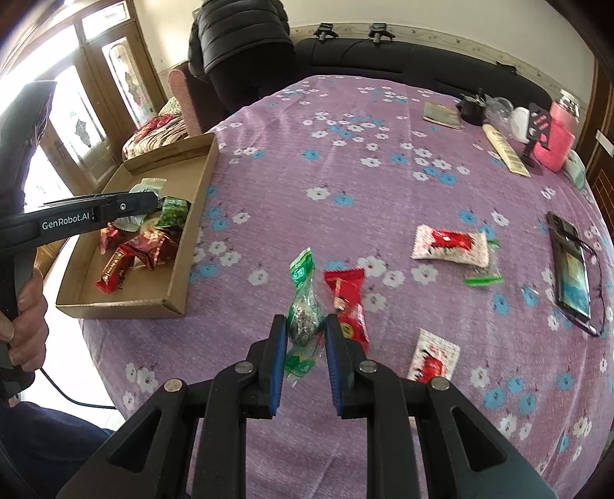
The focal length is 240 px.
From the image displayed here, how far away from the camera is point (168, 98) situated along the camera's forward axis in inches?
90.44

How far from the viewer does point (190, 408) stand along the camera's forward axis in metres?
0.061

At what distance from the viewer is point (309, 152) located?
31.7cm

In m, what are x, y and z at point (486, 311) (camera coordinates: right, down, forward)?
(0.159, 0.046, 0.160)

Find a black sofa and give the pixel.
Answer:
(403, 61)

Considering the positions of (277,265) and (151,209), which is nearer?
(151,209)

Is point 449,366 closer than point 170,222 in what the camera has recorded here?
Yes

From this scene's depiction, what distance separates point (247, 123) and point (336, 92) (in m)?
0.248

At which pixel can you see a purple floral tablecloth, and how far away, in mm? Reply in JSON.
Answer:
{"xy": [384, 200], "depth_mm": 247}

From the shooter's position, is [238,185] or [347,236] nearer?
[347,236]

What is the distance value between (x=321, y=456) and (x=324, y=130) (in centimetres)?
42.0

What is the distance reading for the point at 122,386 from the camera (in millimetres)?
149

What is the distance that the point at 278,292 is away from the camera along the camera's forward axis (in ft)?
0.658

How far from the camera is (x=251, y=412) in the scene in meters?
0.064

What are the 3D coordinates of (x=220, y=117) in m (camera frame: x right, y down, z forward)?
(-0.542, -0.897, 1.225)

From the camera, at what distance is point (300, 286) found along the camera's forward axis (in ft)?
0.394

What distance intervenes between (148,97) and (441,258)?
3.590 m

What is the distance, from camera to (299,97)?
465 millimetres

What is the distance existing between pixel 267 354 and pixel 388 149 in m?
0.320
